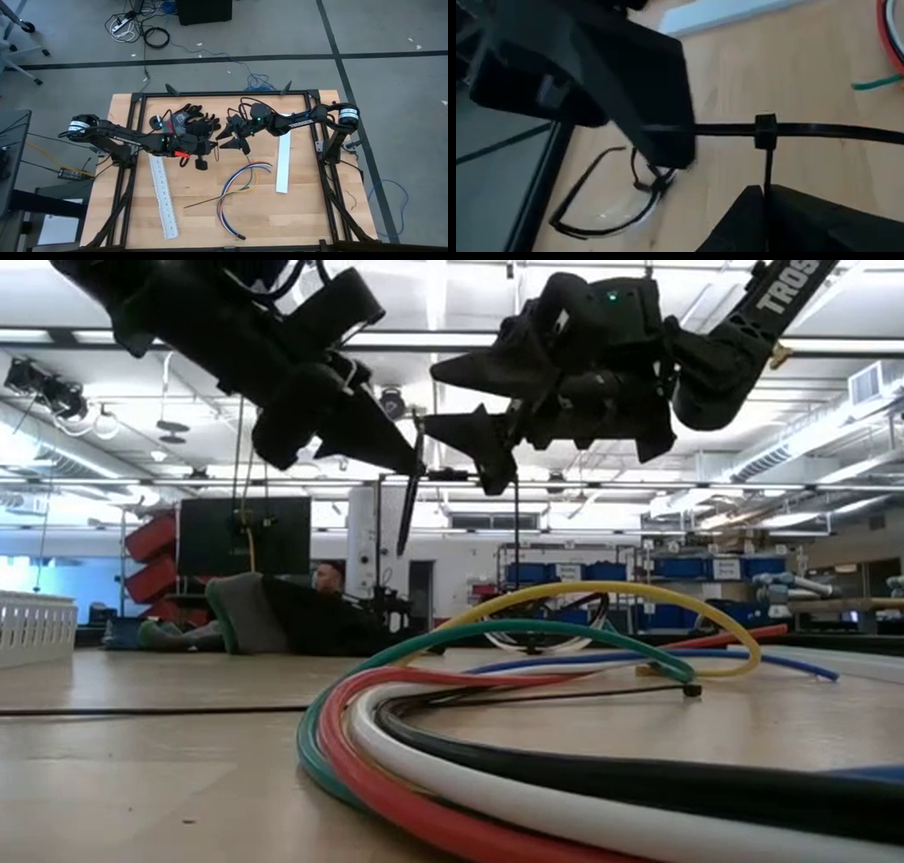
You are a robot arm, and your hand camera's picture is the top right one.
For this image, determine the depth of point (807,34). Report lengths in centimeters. 33.9 centimeters
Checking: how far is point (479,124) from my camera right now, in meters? 3.005 meters
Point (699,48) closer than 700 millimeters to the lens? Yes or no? Yes
